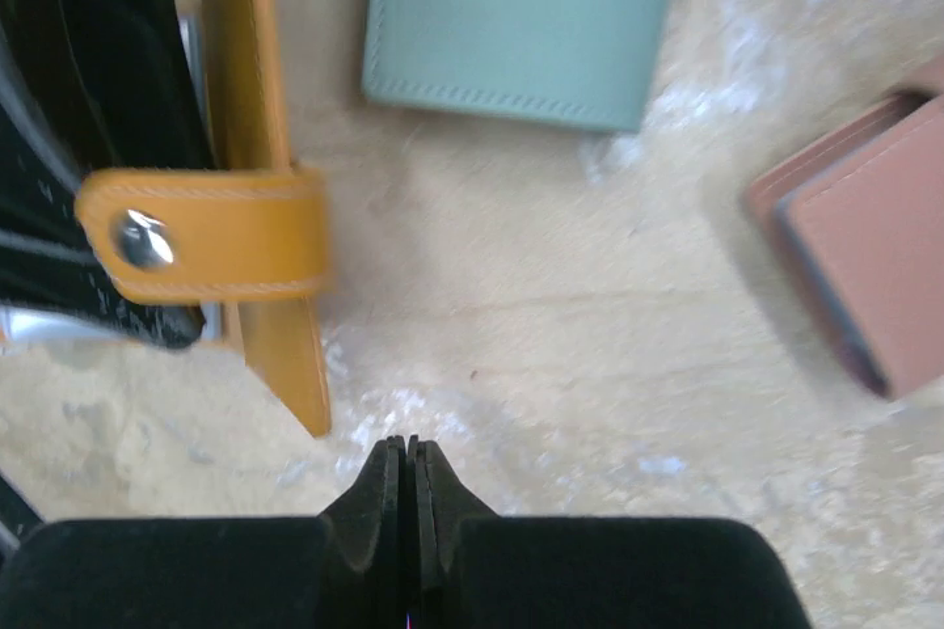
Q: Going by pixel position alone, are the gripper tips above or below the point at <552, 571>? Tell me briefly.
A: The gripper tips appear above the point at <552, 571> in the photo.
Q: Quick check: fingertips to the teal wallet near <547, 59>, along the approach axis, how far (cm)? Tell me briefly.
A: Approx. 5.9 centimetres.
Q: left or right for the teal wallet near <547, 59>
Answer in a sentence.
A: I'd say right.
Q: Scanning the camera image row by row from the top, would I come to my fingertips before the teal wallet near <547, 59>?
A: No.
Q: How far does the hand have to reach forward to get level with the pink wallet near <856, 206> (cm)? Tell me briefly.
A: About 3.7 centimetres.
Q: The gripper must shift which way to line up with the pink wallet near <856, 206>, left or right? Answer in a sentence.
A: That's right.
